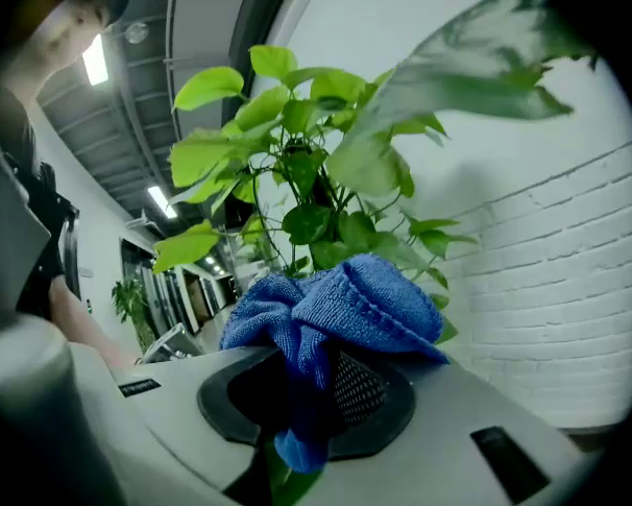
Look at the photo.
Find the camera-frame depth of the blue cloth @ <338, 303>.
around 80 mm
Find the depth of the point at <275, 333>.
around 83 mm
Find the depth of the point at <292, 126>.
around 275 mm
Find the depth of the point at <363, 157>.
around 117 mm
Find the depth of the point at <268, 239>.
around 431 mm
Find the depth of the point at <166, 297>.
around 3457 mm
